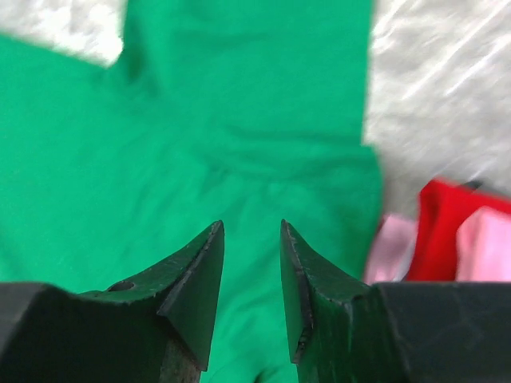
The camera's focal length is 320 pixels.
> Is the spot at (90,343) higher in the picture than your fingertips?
No.
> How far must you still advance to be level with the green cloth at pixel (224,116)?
~9.8 centimeters.
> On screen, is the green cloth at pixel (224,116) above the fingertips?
Yes.
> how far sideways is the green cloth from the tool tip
Left 2.1 centimeters.
